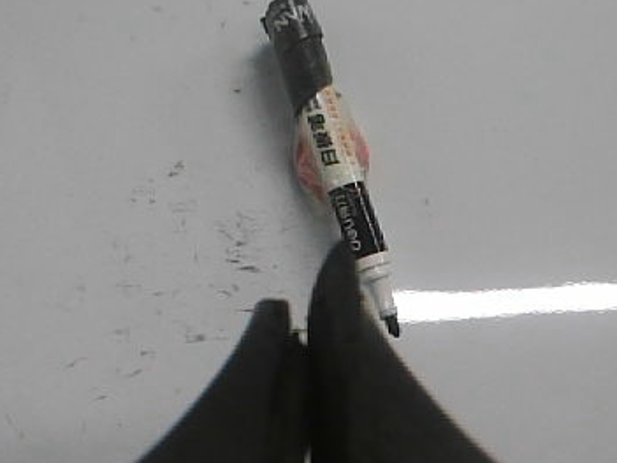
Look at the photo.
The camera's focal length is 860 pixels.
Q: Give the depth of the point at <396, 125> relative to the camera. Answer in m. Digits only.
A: 0.351
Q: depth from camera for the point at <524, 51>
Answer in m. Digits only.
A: 0.355
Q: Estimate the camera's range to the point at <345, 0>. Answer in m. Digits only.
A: 0.358
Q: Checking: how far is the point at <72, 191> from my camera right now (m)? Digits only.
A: 0.346
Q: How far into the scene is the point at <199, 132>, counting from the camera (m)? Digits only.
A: 0.350
